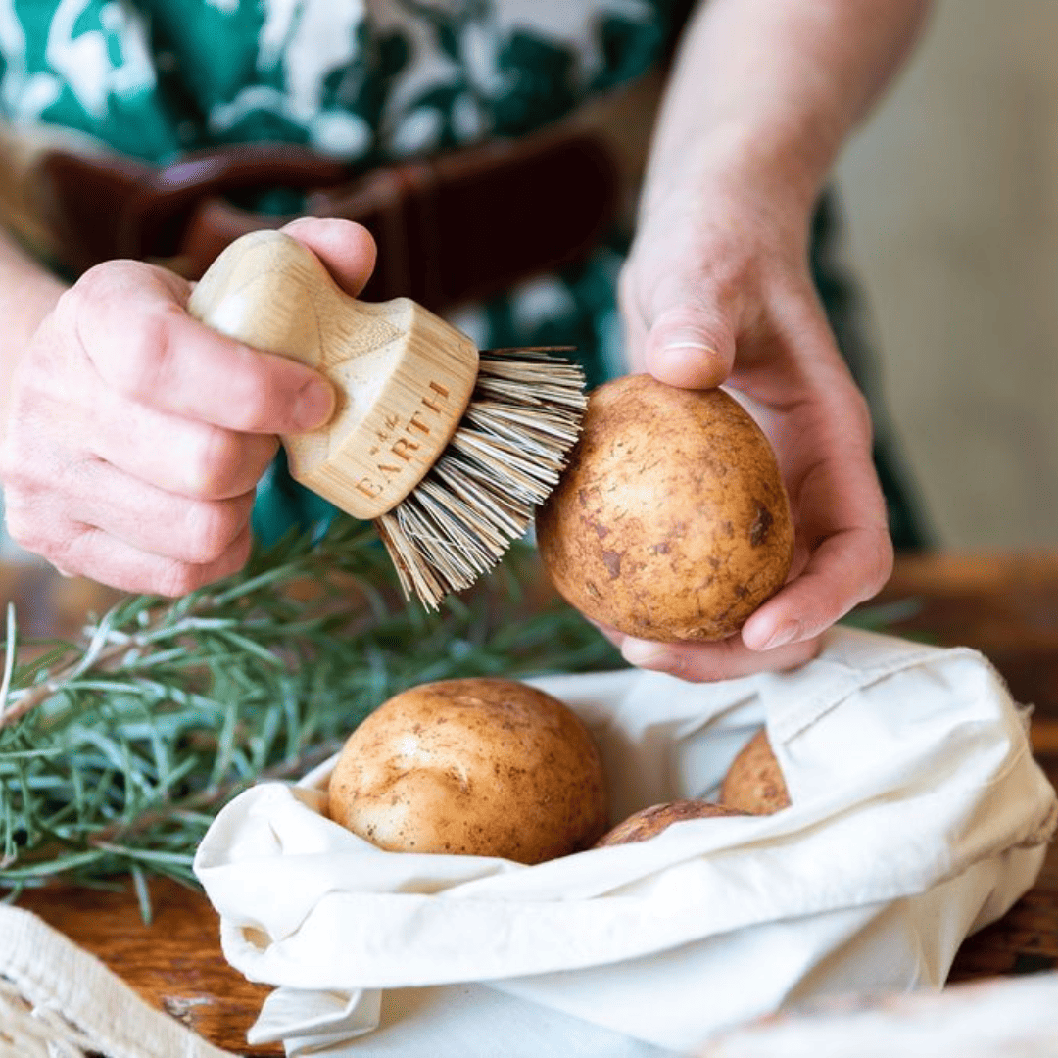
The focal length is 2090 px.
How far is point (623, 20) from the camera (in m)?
0.750
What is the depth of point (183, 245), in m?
0.727
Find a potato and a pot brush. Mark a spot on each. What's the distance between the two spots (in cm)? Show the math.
Potato: pixel (472, 772), depth ≈ 50.8 cm
Pot brush: pixel (405, 411), depth ≈ 49.4 cm
Offset across the image ≈ 8.8 cm
Depth offset = 50.8 − 49.4 = 1.4 cm
Total distance = √(offset across the image² + depth offset²) = √(8.8² + 1.4²) = 8.9 cm
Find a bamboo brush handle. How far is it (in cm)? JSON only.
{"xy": [360, 361], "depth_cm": 49.4}
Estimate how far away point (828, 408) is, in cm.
57.4
